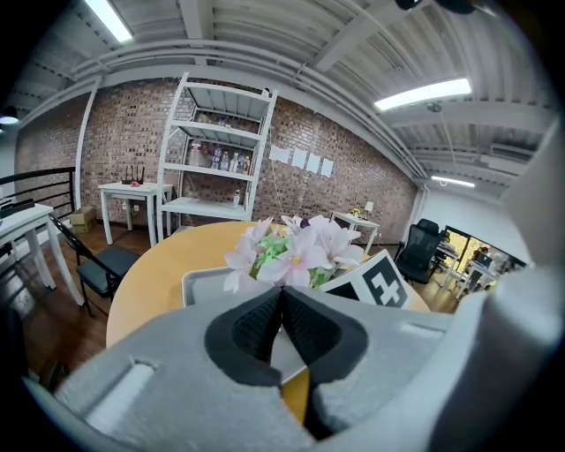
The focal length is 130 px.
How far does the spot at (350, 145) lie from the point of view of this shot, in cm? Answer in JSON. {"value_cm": 217.6}
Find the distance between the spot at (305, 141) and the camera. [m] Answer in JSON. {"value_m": 1.918}
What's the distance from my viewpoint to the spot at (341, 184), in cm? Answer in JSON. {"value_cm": 238.9}
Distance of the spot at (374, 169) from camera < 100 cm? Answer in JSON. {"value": false}
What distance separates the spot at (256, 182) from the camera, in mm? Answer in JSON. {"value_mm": 1273}
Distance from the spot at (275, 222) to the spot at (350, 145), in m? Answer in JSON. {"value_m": 2.051}
